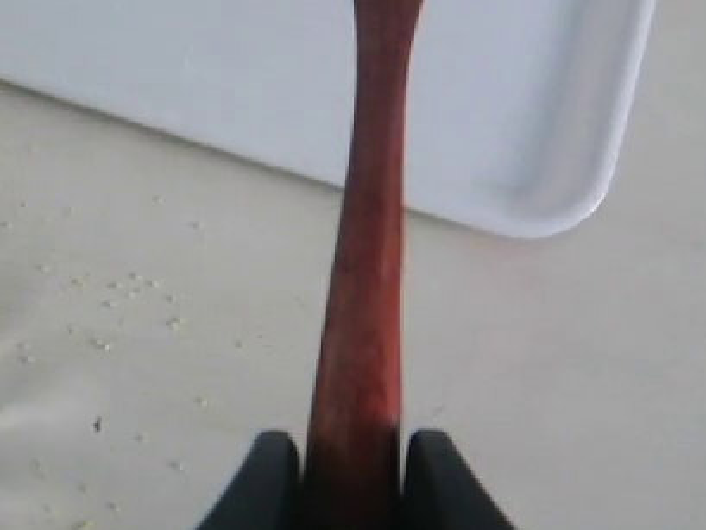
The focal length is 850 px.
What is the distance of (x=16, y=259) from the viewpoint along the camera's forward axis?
0.276 meters

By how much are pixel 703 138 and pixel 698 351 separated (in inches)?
3.00

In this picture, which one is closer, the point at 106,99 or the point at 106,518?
the point at 106,518

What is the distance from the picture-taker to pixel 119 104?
28.5 centimetres

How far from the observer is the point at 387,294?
111 millimetres

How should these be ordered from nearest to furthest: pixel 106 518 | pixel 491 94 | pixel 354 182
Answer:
pixel 354 182
pixel 106 518
pixel 491 94

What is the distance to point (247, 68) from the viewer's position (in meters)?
0.295

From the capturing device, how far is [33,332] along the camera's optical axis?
270mm

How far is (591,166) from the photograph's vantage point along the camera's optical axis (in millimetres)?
287

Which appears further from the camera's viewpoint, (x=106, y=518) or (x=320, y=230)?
(x=320, y=230)

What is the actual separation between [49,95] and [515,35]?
164 mm

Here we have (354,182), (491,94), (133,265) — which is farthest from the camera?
(491,94)

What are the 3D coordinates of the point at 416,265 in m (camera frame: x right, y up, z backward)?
(0.021, 0.000, -0.283)

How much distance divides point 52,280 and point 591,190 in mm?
178

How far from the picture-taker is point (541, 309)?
0.282m

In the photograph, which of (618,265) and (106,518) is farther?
(618,265)

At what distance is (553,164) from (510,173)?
15mm

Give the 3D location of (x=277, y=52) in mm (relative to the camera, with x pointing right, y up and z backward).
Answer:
(-26, 74, -298)

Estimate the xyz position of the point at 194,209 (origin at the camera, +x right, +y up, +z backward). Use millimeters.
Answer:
(-53, 18, -284)

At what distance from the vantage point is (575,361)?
278 mm

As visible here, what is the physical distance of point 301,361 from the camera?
273mm

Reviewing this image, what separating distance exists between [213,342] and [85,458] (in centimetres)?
5.2

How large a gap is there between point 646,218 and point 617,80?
49 mm
